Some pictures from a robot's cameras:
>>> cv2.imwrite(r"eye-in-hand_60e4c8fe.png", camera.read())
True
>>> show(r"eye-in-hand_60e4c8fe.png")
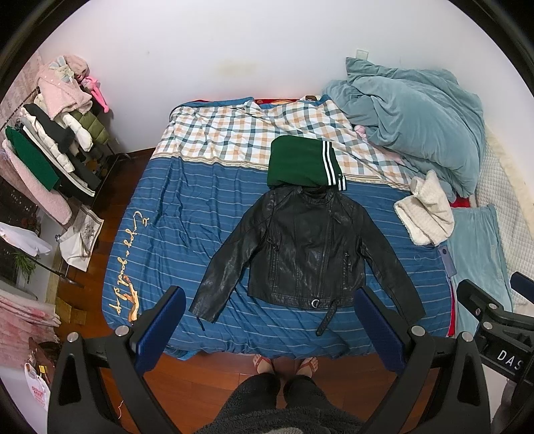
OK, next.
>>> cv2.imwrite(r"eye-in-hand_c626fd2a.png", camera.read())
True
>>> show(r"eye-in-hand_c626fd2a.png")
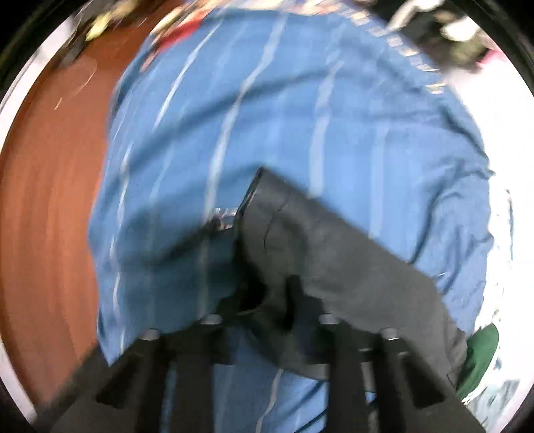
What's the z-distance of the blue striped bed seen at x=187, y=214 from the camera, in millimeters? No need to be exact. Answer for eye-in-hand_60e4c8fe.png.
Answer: I'd estimate 771 mm.
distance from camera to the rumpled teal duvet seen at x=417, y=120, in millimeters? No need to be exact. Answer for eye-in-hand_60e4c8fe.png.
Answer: 582 mm.
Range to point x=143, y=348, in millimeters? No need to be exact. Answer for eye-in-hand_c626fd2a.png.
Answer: Estimated at 58 mm.
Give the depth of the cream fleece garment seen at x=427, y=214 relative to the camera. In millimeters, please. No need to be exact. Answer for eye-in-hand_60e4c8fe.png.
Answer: The depth is 684 mm.
